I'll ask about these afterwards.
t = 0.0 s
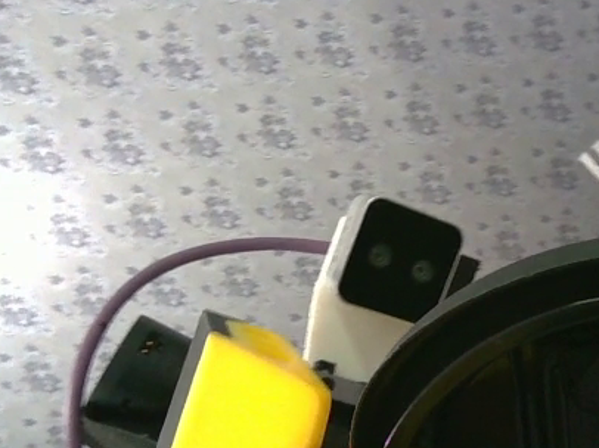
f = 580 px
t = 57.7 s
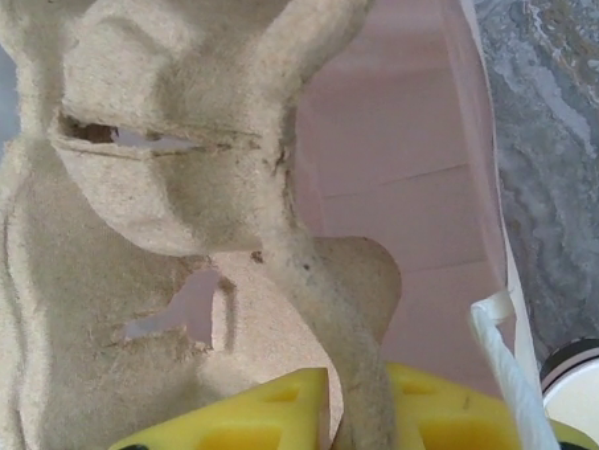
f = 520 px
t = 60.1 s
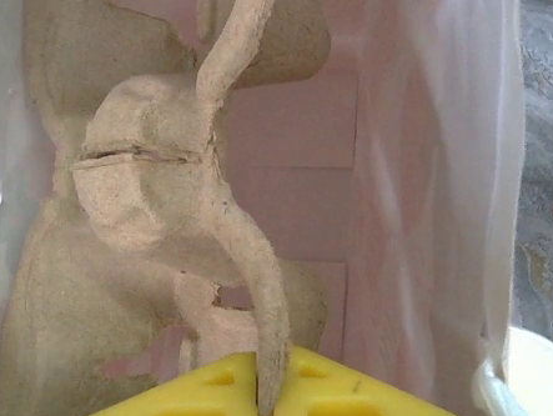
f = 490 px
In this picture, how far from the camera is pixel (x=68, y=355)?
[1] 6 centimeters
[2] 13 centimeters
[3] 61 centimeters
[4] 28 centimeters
2
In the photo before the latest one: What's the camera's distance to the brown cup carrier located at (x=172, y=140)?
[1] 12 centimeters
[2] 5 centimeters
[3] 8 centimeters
3
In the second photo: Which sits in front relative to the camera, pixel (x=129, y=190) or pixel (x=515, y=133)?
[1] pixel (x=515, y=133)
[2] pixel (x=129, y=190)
2
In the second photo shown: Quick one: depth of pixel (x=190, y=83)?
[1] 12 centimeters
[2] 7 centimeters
2
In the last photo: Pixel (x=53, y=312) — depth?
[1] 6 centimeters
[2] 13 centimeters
2
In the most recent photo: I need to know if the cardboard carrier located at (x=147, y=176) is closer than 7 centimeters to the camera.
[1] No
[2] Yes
1
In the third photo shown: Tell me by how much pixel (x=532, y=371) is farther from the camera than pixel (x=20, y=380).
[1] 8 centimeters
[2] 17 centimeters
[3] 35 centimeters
1
